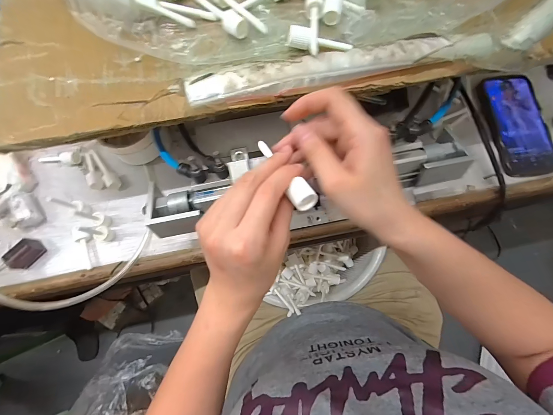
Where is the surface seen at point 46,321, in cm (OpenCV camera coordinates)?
(-82.9, 41.2, 92.6)

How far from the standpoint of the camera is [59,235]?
0.374 m

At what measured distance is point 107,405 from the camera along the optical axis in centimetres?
54.9

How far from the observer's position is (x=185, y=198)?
305 millimetres

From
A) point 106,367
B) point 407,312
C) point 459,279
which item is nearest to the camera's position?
point 459,279

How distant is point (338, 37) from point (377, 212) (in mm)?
196

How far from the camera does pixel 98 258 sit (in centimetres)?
37.5

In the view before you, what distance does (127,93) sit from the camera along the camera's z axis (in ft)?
0.862

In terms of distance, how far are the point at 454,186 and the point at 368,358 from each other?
0.293 metres

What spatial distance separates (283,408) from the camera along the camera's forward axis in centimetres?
20.6

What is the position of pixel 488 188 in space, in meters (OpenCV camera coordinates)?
(0.309, -0.027, 0.375)

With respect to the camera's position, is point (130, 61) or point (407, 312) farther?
point (407, 312)

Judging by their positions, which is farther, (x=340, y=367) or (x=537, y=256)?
(x=537, y=256)

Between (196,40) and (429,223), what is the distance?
0.957 ft

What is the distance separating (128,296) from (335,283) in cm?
80.3

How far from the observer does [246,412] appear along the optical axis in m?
0.212

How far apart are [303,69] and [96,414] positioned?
771 mm

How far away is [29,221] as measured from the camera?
1.194 feet

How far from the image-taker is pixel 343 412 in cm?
18.7

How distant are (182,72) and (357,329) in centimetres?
35.0

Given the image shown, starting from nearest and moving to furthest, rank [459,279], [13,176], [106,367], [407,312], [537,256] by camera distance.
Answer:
[459,279] → [13,176] → [407,312] → [106,367] → [537,256]

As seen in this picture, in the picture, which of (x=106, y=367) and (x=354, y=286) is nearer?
(x=354, y=286)

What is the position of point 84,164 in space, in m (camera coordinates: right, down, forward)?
(-0.300, -0.068, 0.403)
